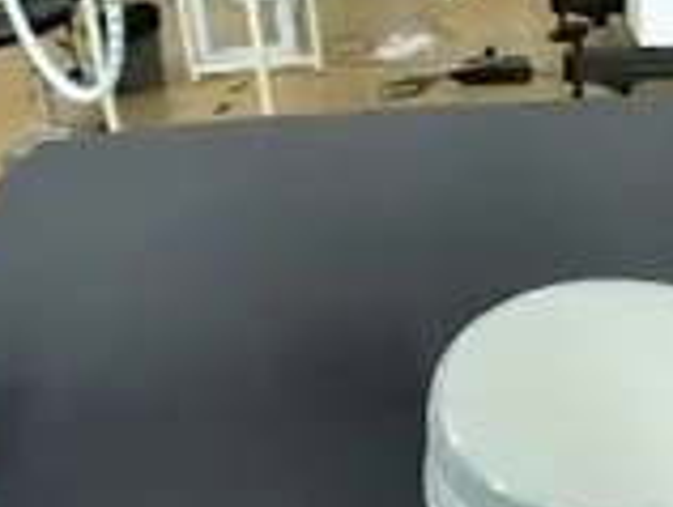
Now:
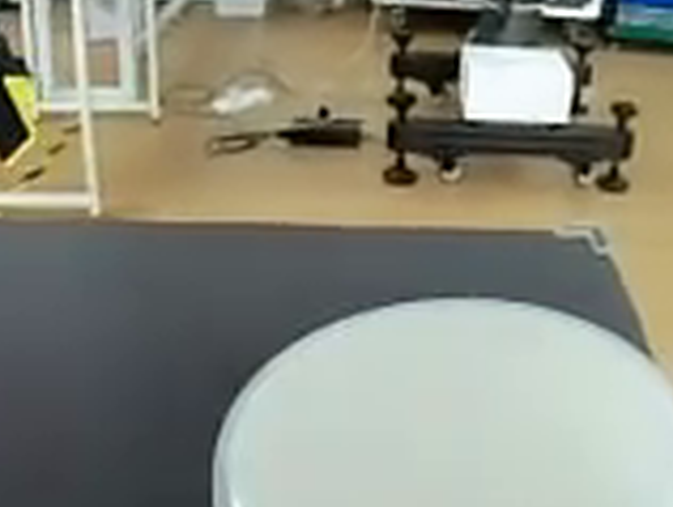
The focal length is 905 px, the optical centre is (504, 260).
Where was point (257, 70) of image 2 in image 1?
[416, 17]
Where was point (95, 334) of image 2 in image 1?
[465, 205]
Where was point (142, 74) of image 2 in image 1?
[301, 30]
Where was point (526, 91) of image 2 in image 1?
out of view
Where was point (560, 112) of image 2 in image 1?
out of view
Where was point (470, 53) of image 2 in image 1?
out of view
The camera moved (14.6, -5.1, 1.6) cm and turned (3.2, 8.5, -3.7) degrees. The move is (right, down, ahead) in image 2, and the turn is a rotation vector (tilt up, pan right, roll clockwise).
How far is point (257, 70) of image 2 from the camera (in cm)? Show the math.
Match in image 1: (416, 17)
Lens distortion: too large to triangulate
Estimated depth ≈ 316.1 cm
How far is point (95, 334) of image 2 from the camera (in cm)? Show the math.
Match in image 1: (465, 205)
Lens distortion: too large to triangulate
Estimated depth ≈ 50.1 cm
